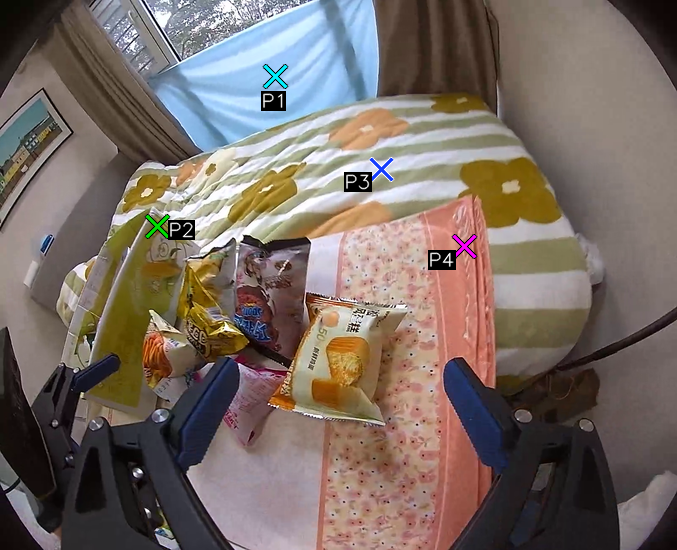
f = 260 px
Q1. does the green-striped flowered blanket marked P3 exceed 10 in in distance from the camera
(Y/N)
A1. Y

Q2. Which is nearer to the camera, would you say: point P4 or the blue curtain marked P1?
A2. point P4

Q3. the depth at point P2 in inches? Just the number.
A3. 12.2

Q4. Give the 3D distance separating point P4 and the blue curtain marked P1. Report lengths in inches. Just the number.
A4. 55.5

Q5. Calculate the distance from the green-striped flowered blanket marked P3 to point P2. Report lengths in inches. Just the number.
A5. 22.8

